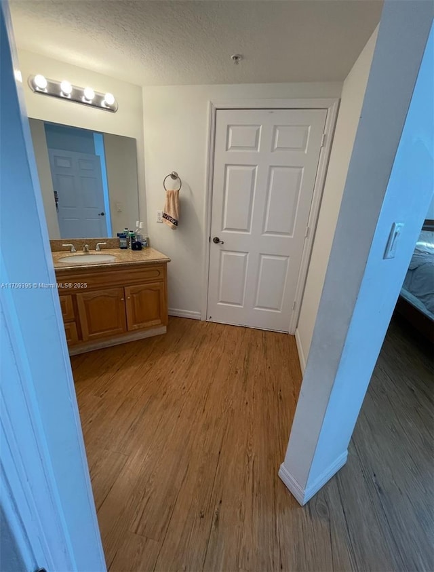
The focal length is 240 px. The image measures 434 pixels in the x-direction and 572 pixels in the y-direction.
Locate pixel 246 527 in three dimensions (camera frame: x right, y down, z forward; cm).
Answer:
(13, 105, 103)

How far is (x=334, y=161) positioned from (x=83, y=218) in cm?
223

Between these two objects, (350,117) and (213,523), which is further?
(350,117)

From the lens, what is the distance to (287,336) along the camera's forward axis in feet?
8.25

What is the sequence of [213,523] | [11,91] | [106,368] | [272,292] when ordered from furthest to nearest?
[272,292] > [106,368] > [213,523] > [11,91]

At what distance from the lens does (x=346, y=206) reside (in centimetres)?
76

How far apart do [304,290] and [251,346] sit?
77 centimetres

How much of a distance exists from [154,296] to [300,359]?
1.45 m

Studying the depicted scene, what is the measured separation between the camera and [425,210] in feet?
2.63

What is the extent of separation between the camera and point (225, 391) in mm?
1764

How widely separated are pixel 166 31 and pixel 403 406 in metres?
2.91

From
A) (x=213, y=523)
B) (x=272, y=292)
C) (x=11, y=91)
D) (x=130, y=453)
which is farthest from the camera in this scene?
(x=272, y=292)

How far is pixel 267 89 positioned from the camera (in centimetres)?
198

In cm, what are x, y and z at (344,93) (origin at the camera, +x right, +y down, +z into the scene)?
(96, -146, 179)

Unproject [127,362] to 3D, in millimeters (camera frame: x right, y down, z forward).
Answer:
(-756, 649, 2006)

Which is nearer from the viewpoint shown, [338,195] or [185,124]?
[338,195]

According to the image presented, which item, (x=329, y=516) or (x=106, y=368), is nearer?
(x=329, y=516)

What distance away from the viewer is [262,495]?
3.76 ft

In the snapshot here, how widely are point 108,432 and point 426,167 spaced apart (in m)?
1.91

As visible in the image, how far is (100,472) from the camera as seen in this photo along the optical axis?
121 centimetres

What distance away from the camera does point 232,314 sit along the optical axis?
2689 mm

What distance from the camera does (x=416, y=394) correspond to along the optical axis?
1838 millimetres

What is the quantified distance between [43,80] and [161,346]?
2.34m
